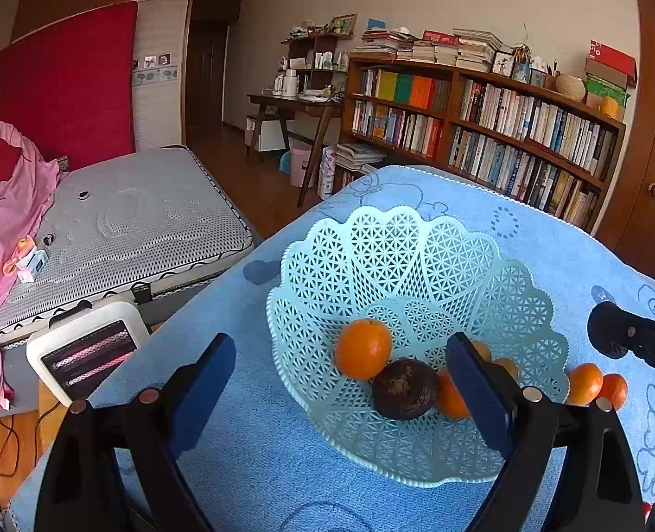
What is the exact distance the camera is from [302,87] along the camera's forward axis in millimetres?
2098

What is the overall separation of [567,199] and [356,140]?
139.0 cm

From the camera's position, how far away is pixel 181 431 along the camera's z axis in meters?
0.064

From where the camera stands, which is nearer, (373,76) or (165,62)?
(373,76)

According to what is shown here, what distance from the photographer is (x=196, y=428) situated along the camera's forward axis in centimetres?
7.3

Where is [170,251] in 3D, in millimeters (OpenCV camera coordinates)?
(-518, -44, 843)

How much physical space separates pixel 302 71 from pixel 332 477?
261.5 centimetres

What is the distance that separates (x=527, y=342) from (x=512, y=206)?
30.1 centimetres

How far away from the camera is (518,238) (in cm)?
34.4

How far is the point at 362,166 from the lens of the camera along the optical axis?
175.6 centimetres

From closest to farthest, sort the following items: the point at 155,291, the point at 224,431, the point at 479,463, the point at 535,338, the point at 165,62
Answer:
the point at 479,463 → the point at 224,431 → the point at 535,338 → the point at 155,291 → the point at 165,62

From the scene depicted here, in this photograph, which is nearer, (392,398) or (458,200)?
(392,398)

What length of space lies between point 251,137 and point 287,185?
1.038 metres

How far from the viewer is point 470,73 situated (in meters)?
0.960

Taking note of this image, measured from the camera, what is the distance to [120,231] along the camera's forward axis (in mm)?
897

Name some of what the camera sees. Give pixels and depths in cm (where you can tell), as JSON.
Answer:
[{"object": "bookshelf", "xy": [503, 131], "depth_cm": 101.3}, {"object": "blue towel", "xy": [258, 465], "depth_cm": 13.1}, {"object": "pale green lattice basket", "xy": [387, 252], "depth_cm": 24.6}, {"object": "bed", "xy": [146, 224], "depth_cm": 94.9}, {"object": "glowing heater", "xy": [86, 350]}, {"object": "dark brown round fruit", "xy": [405, 395], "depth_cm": 15.0}]

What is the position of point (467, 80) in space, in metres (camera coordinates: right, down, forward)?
(0.672, -0.897, 1.042)

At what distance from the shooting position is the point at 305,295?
0.631 feet
